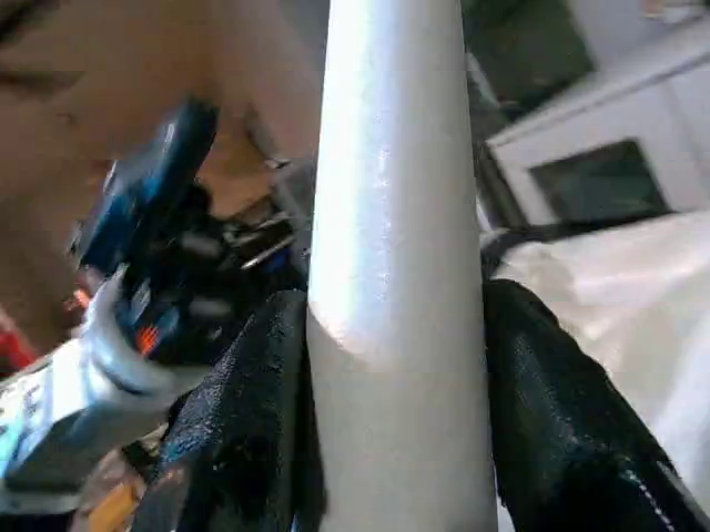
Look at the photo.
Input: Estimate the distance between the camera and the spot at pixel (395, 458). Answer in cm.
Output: approximately 7.3 centimetres
